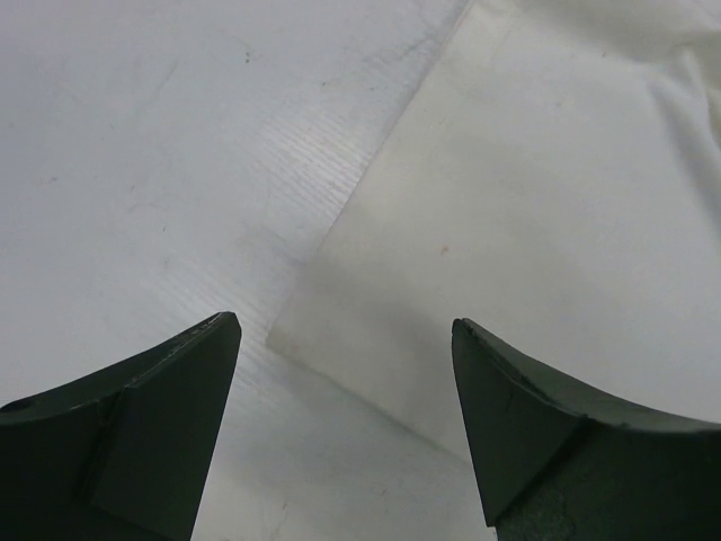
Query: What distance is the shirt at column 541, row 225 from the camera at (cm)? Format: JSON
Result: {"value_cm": 20.7}
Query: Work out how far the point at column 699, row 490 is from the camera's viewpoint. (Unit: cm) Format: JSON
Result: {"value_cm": 4.6}
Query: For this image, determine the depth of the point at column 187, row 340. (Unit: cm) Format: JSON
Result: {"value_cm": 11.4}
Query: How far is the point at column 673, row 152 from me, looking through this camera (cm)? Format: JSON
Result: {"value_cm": 20.5}
